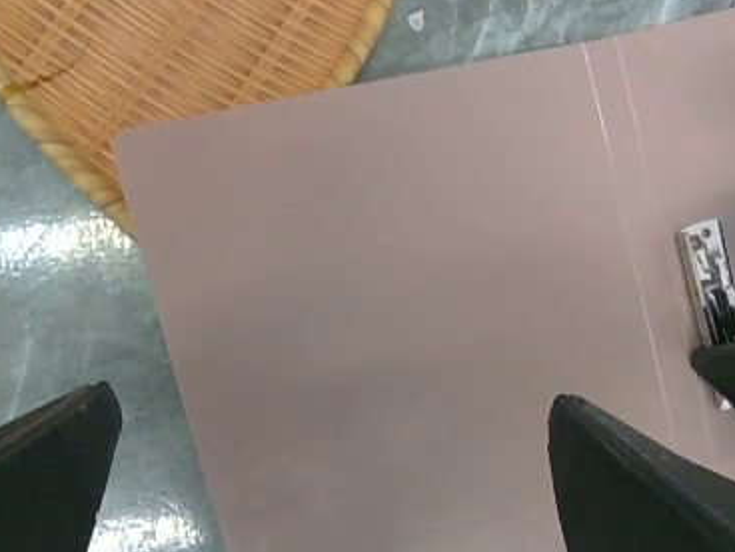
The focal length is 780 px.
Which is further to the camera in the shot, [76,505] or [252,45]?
[252,45]

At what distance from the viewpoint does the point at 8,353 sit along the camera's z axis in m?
0.33

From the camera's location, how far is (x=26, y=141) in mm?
331

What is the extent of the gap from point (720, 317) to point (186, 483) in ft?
0.91

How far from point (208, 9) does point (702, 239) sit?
263mm

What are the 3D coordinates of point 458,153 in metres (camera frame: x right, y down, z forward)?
(0.041, -0.056, 0.361)

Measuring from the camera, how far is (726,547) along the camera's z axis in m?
0.08

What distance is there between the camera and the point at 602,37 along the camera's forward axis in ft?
1.31

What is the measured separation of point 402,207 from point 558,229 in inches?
3.20

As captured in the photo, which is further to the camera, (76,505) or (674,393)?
(674,393)

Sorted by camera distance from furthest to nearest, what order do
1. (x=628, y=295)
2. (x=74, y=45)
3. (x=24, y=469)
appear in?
(x=628, y=295) > (x=74, y=45) > (x=24, y=469)

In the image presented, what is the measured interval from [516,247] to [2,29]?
236mm

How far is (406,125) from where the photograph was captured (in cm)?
35.2

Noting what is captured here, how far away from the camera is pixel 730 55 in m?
0.41

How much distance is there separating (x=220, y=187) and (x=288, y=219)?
3.2cm

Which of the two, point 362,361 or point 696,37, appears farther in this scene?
point 696,37

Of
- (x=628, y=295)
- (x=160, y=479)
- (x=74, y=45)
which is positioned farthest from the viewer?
(x=628, y=295)

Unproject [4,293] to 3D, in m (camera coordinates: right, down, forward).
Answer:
(-0.154, 0.007, 0.328)

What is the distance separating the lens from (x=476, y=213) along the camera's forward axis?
1.191ft

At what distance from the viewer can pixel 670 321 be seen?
1.303 feet

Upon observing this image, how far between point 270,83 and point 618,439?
0.26 metres

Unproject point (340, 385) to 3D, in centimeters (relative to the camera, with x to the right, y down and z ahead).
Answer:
(-1.2, 4.8, 34.0)

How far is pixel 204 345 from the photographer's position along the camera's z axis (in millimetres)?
320
